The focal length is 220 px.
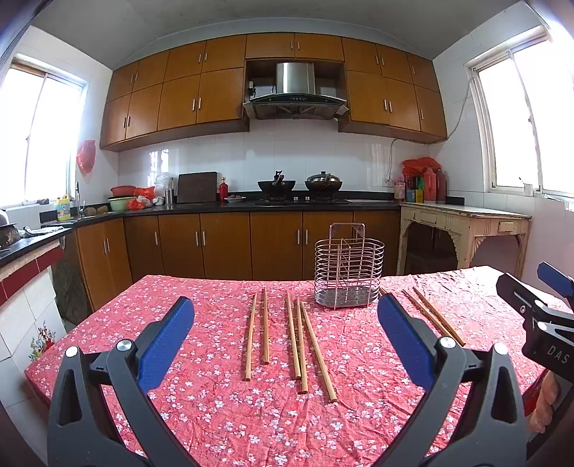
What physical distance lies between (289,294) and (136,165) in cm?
240.7

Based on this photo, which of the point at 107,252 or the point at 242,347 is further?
the point at 107,252

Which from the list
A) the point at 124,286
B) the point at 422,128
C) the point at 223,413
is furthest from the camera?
the point at 422,128

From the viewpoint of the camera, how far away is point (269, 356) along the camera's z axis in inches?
11.49

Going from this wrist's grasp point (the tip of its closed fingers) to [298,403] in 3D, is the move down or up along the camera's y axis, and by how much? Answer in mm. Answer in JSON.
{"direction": "down", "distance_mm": 163}

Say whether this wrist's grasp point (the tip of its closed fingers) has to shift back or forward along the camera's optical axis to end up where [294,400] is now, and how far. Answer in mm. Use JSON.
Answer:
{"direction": "forward", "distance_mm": 77}

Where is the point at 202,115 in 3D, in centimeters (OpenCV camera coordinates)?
(-70.5, -98.7, 157.2)

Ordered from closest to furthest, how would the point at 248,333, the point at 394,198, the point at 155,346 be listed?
the point at 155,346 → the point at 248,333 → the point at 394,198

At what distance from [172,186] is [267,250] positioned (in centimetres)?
122.2

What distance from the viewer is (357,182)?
207.1 centimetres

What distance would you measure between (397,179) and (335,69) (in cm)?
126.5

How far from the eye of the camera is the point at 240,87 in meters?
1.538

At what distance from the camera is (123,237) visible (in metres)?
1.508

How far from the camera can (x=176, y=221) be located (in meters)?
1.525

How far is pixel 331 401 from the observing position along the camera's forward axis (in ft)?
0.659

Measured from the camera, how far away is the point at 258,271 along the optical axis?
5.317 feet

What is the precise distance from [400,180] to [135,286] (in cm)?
227.0

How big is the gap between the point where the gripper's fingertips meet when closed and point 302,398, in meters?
0.181

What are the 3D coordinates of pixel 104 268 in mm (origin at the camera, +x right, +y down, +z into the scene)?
(-1364, 262, 1228)

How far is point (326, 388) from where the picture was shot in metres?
0.224

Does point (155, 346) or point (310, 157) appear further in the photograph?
point (310, 157)

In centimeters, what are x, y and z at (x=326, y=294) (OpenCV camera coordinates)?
(8.8, 13.5, 47.2)

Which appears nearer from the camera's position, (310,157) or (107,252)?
(107,252)

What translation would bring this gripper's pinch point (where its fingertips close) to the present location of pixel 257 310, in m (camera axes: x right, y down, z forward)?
(-0.058, 0.122, 0.300)

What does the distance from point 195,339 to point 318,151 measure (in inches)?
78.88

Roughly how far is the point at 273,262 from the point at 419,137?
6.222 feet

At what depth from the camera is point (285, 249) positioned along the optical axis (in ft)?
5.228
